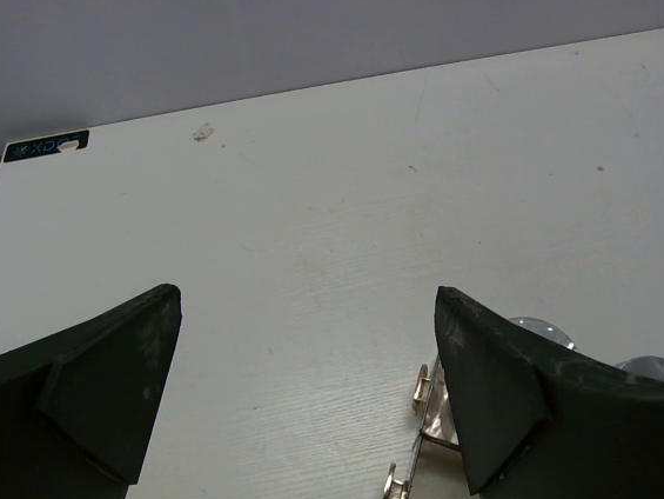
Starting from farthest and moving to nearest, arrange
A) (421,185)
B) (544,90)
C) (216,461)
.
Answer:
(544,90)
(421,185)
(216,461)

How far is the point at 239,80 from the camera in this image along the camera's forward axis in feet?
1.934

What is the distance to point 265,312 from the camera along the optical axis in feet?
1.461

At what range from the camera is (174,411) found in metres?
0.400

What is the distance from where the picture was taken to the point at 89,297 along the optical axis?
0.467m

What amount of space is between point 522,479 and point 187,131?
584 millimetres

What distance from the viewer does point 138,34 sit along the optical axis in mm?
517

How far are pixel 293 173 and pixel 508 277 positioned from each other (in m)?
0.260

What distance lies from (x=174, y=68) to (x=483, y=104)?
0.387 metres

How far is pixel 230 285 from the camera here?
0.463 meters

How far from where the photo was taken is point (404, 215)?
49.5cm

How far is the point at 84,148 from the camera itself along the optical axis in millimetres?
586

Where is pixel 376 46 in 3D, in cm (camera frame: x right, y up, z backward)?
(5.7, 25.9, -58.6)

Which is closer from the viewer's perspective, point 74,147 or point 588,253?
point 588,253

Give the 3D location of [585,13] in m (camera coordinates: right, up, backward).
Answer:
(0.330, 0.306, -0.597)

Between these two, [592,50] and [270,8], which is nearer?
[270,8]

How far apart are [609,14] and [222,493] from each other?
2.353 feet

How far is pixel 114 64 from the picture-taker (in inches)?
21.32

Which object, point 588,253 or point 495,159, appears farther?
point 495,159

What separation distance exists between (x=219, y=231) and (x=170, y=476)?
9.50 inches

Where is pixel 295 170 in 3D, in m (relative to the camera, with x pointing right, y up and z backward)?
(-0.043, 0.093, -0.540)

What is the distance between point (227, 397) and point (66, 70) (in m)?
0.432

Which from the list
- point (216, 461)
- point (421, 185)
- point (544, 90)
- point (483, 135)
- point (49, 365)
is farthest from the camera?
point (544, 90)
